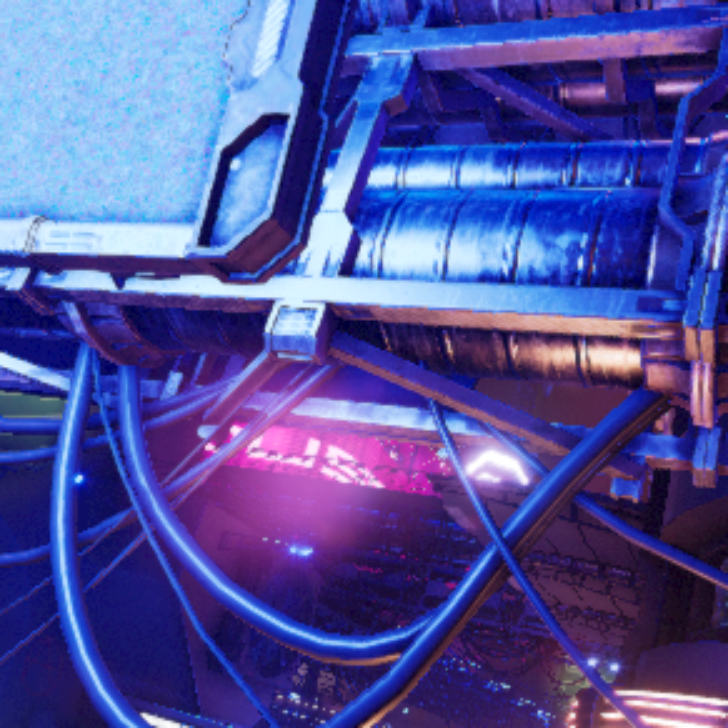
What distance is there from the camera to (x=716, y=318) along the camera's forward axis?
13.4ft

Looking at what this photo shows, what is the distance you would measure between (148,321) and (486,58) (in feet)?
11.0

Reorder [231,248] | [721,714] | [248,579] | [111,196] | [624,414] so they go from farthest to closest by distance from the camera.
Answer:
[248,579]
[721,714]
[111,196]
[624,414]
[231,248]

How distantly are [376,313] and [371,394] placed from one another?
2460 mm

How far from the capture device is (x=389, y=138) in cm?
946

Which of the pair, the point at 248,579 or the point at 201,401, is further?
the point at 248,579

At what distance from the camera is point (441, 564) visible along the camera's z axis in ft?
126

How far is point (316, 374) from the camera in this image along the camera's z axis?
7.36 m

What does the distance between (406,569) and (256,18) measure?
35.9 metres

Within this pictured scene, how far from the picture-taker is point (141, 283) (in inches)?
238

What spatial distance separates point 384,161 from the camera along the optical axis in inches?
284

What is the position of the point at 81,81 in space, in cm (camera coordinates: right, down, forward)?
(-192, -190, 604)

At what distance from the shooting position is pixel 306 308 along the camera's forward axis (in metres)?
5.35

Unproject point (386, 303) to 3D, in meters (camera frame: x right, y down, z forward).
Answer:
(0.16, -0.34, 5.09)

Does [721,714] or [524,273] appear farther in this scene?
[721,714]

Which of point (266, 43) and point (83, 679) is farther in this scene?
point (83, 679)

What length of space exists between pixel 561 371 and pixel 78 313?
158 inches

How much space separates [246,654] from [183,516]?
4858 millimetres

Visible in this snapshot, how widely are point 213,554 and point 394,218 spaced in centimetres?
2081

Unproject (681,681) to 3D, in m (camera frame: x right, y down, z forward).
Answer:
(3.47, 3.47, 8.09)

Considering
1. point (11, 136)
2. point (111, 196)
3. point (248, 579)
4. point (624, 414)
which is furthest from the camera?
point (248, 579)

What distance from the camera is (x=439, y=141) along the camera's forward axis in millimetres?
10243

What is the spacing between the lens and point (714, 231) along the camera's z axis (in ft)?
14.9
